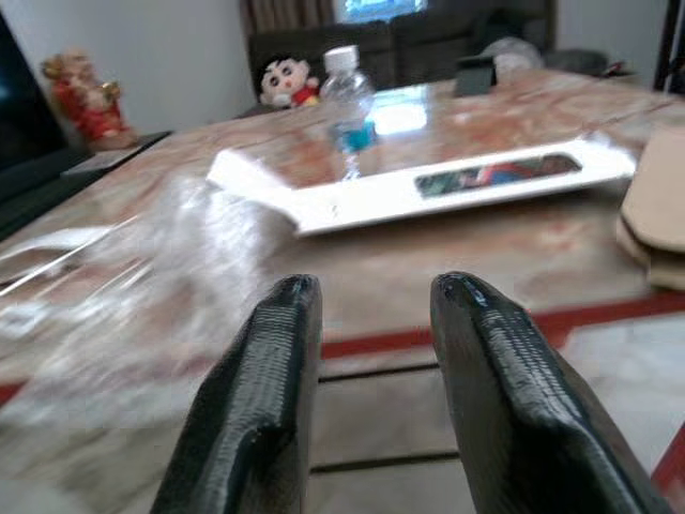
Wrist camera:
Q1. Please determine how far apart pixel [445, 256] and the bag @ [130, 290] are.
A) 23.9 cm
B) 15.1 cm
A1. A)

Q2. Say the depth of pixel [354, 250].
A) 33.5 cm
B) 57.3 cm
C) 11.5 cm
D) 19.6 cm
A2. A)

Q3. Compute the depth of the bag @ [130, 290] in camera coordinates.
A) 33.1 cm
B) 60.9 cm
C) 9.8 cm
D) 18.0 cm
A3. A)

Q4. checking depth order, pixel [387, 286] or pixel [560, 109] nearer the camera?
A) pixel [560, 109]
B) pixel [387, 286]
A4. B)

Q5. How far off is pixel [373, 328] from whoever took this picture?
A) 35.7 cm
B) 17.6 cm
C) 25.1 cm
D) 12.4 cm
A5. C)

